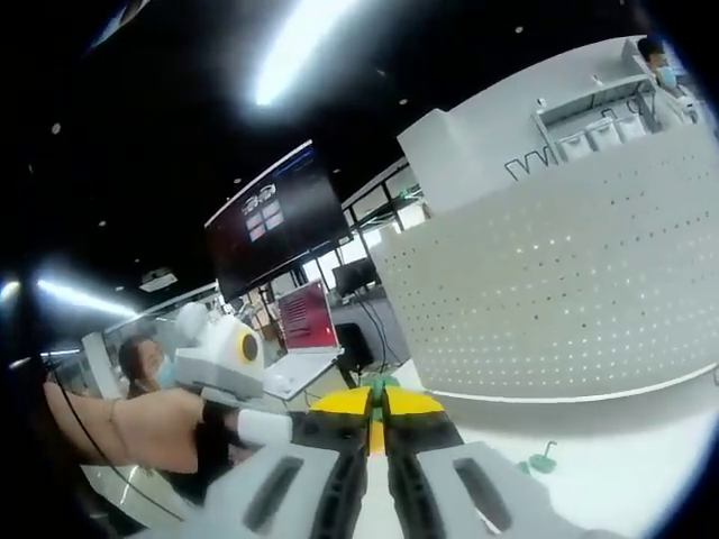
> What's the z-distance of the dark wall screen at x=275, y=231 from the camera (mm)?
708mm
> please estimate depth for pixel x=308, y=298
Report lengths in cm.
80.7cm
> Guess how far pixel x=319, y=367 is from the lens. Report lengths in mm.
674mm
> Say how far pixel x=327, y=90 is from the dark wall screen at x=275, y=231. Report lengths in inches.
77.7in
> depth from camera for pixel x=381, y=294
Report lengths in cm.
274.4cm
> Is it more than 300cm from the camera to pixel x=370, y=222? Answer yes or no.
yes
